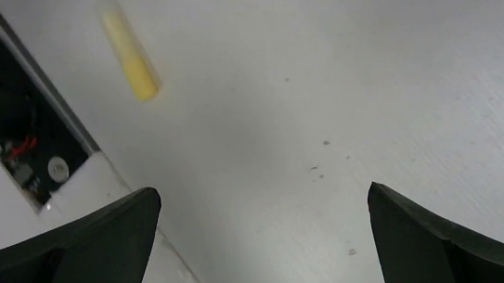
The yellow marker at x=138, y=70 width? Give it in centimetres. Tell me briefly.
In reality, the yellow marker at x=138, y=70 is 2.4 cm wide.
